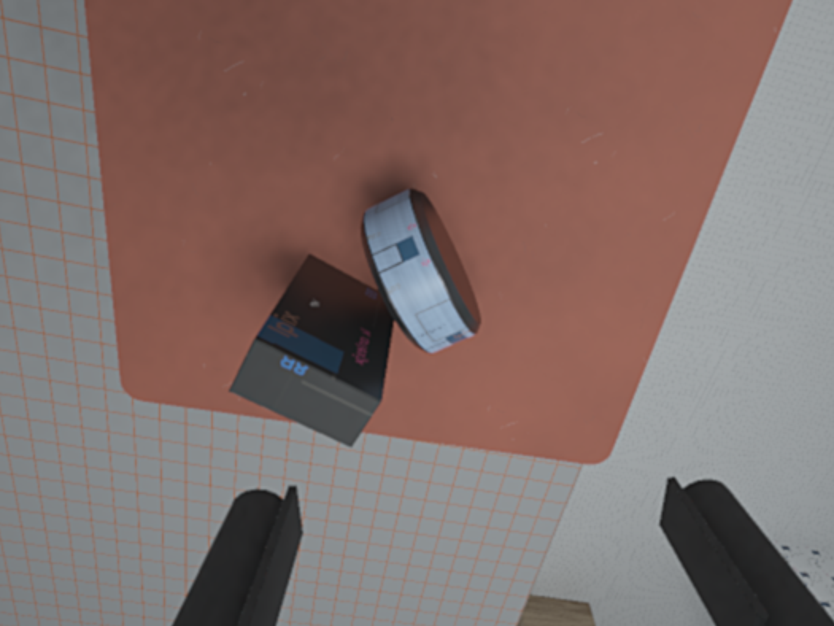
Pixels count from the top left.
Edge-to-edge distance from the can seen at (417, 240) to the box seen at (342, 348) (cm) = 1.3
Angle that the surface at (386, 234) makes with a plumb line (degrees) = 38
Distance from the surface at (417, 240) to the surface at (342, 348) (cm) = 6.3
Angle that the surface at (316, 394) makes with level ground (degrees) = 0
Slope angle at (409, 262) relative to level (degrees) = 26
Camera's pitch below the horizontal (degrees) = 66
